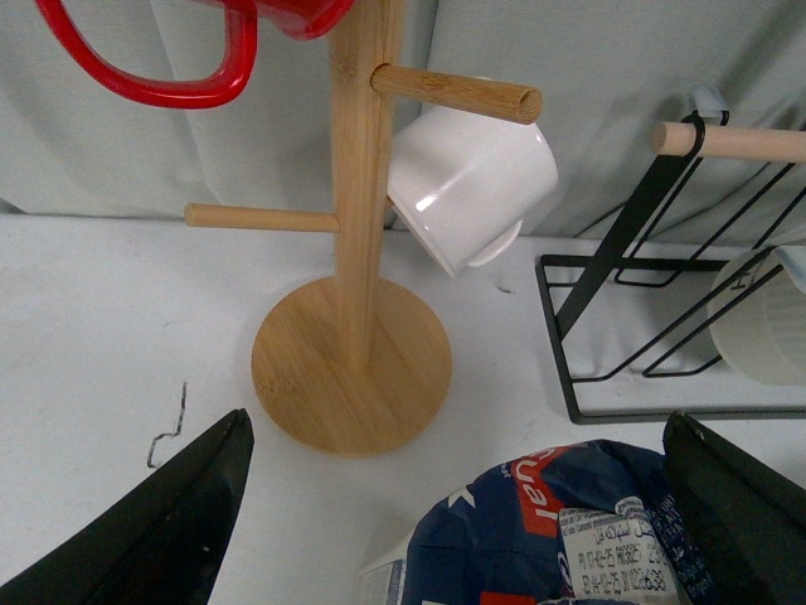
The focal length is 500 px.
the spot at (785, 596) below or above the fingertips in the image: below
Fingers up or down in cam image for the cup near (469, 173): up
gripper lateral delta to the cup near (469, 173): right 2 cm
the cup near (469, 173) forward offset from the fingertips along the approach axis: 13 cm
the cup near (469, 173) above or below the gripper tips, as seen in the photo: above
